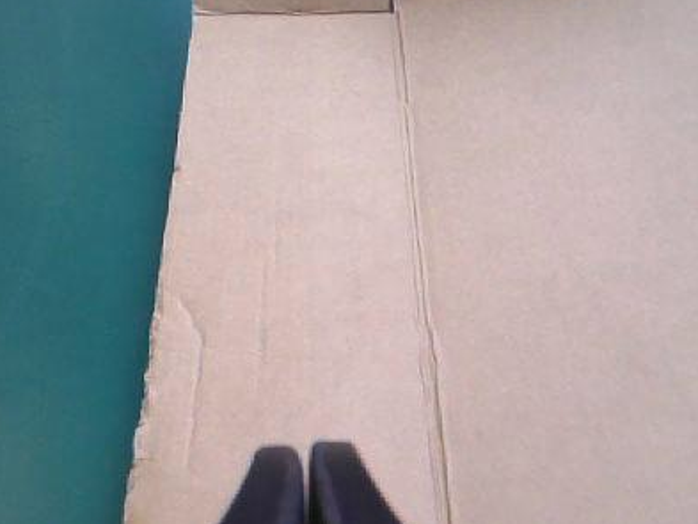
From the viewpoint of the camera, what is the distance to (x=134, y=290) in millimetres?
346

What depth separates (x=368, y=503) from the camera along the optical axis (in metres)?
0.097

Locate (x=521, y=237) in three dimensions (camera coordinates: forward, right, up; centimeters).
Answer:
(35.5, 6.8, 1.0)

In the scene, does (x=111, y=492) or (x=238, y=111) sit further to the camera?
(x=238, y=111)

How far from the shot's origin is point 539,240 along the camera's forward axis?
35.3 cm

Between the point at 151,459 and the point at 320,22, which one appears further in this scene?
the point at 320,22

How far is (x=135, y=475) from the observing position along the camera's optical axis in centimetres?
29.0

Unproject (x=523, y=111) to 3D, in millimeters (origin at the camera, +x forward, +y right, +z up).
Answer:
(407, 79, 69)

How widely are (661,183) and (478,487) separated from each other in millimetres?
161

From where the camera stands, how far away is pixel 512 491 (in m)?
0.281

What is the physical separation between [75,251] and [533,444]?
200 millimetres

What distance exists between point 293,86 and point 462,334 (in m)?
0.170

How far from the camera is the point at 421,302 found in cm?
33.4

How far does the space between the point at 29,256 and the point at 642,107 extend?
0.903ft

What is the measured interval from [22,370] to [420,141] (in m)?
0.196

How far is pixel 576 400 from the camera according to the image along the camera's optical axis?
0.990ft

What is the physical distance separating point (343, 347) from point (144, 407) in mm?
75

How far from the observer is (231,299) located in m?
0.339

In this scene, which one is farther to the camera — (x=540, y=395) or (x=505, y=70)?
(x=505, y=70)

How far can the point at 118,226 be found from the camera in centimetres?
37.2

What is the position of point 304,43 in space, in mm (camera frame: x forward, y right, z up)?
(454, -23, 113)
